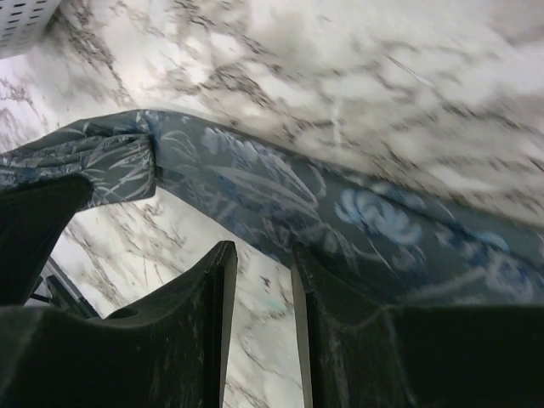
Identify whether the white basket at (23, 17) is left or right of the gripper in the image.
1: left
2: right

1

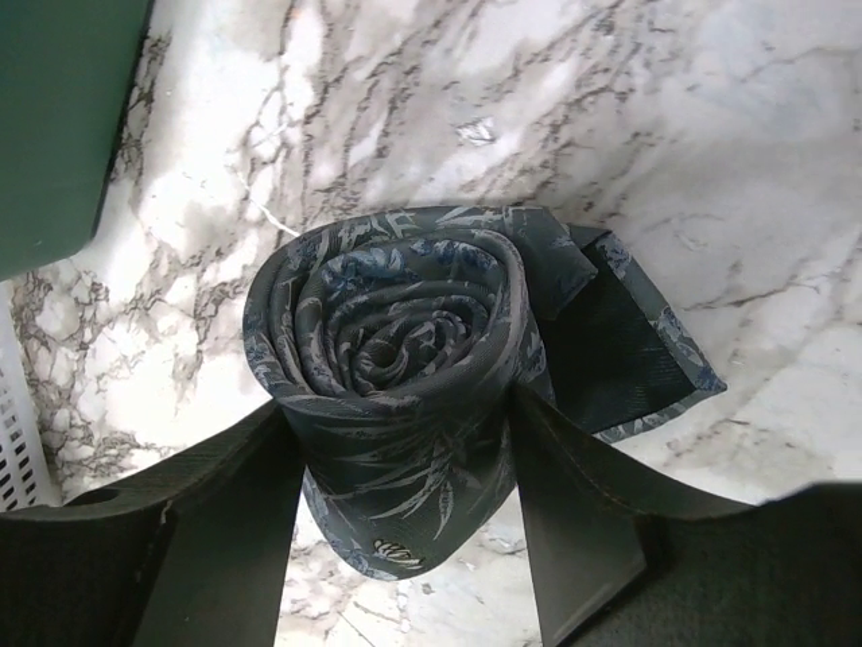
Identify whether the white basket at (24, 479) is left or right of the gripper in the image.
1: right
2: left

2

